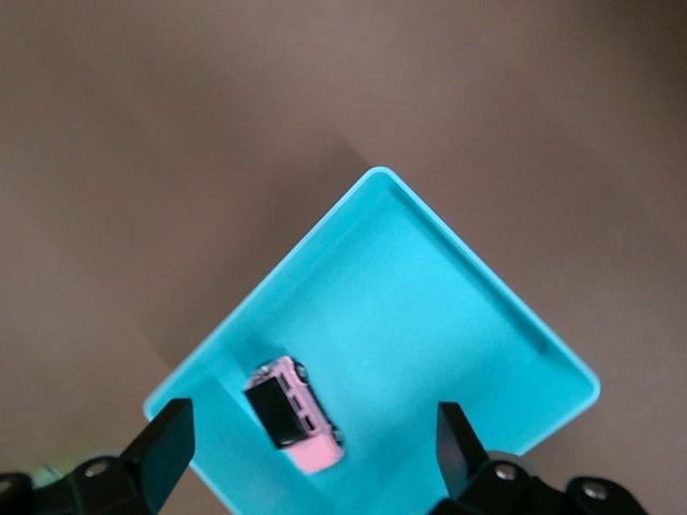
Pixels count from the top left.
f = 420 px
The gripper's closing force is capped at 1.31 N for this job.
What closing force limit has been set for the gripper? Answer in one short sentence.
The closing force is limited to 1.31 N.
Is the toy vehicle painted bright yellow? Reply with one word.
No
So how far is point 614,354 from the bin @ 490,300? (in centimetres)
roughly 12.4 cm
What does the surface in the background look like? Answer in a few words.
A plain brown surface
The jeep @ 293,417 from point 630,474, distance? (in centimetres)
roughly 32.9 cm
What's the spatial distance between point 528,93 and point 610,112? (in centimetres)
roughly 7.1 cm
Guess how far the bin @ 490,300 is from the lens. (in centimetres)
roughly 39.7 cm
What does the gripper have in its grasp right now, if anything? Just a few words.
Nothing that can be seen
